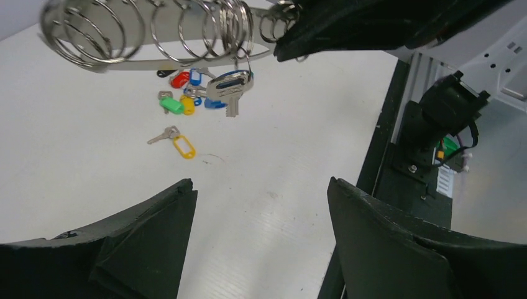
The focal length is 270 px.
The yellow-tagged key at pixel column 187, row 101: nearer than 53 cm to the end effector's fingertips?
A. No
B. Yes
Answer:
B. Yes
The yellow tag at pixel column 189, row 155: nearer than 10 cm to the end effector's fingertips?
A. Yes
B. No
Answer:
B. No
